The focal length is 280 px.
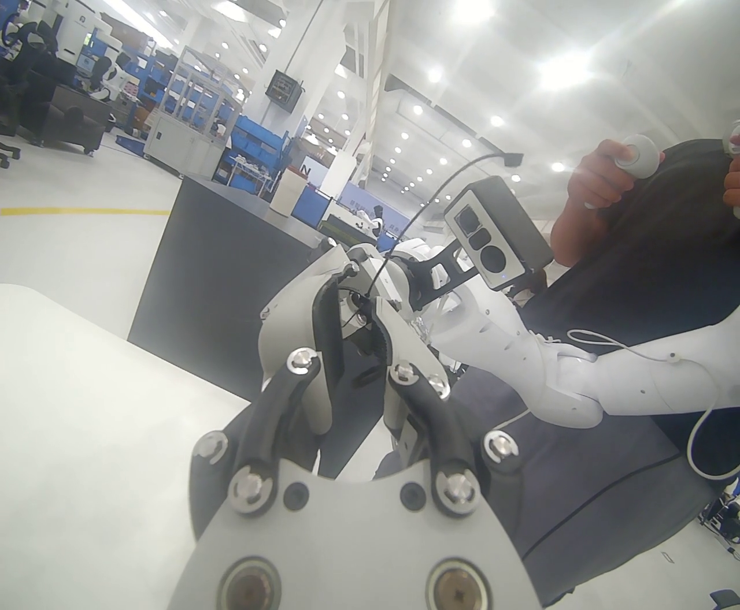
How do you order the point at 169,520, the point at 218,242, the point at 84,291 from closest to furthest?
the point at 169,520
the point at 218,242
the point at 84,291

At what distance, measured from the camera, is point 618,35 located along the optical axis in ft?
7.19

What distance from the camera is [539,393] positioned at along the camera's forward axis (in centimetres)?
39.9

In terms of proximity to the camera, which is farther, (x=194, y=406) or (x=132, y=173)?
(x=132, y=173)

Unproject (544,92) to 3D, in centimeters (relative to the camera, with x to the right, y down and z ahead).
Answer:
(242.2, -278.8, 340.0)

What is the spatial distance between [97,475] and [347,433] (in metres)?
0.64

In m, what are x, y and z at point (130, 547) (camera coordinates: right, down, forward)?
(-0.222, 0.235, 0.241)

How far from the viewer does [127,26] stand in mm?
4002

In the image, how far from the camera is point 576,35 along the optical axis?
8.106 ft

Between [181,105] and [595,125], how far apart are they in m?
6.41

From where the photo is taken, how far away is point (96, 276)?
1633 mm

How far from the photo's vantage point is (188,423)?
39.1 cm

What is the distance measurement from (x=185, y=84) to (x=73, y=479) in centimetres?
622.5

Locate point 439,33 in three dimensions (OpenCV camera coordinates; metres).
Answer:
(1.089, -3.723, 3.552)

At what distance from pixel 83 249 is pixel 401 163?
6.38 m

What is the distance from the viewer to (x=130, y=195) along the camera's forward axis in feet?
9.86

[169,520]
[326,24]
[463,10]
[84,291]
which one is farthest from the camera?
[326,24]

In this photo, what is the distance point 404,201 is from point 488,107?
2768 millimetres

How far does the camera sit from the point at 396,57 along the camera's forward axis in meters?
4.48

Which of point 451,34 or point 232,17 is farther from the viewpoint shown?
point 232,17

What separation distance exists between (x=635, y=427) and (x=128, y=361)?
0.80 metres

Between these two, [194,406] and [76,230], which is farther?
[76,230]

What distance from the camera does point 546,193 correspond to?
5215 millimetres
